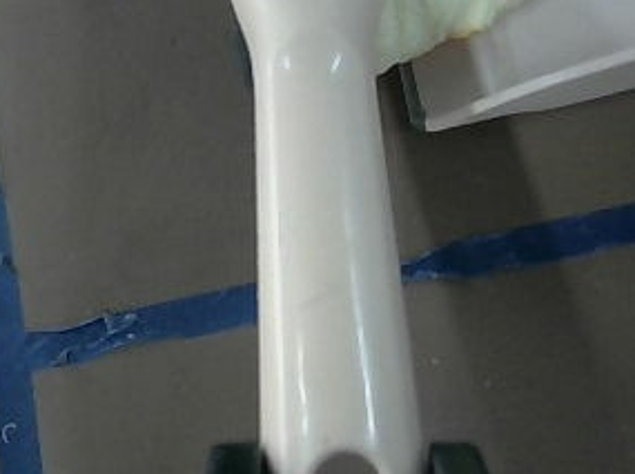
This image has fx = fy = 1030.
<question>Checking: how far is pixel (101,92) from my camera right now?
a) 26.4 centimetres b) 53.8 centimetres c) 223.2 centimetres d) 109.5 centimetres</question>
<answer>a)</answer>
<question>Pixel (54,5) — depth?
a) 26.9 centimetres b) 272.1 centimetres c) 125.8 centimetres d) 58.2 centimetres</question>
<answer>a)</answer>
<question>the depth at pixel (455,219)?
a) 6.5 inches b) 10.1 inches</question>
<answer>b)</answer>
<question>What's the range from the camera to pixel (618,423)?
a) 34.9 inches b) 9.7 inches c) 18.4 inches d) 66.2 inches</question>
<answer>b)</answer>
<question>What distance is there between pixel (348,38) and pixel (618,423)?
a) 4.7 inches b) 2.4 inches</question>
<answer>a)</answer>
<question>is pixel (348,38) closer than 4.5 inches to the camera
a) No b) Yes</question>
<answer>a)</answer>
